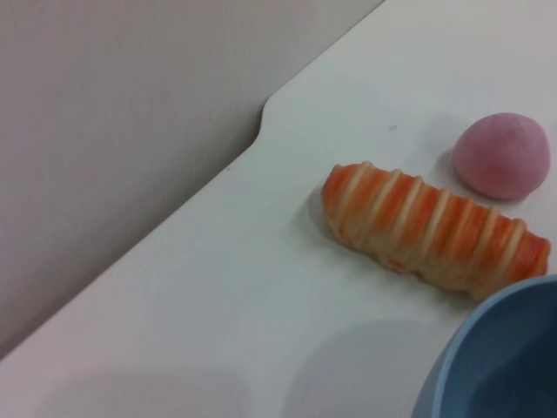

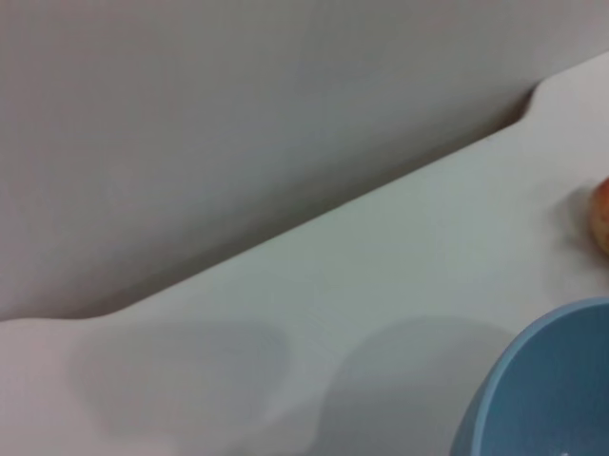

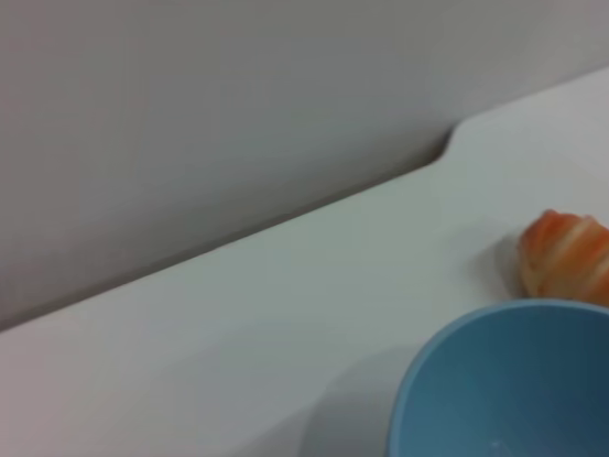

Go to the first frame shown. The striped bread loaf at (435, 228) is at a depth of 31.8 centimeters.
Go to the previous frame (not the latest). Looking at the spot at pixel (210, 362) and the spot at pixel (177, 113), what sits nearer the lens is the spot at pixel (177, 113).
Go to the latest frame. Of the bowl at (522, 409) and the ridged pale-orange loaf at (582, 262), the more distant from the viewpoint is the ridged pale-orange loaf.
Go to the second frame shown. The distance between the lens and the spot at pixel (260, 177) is 33.1 centimeters.
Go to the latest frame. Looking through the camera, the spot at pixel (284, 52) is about 30.3 centimeters away.
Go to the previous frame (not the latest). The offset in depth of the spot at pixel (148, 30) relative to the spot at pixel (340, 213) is -14.3 centimeters.
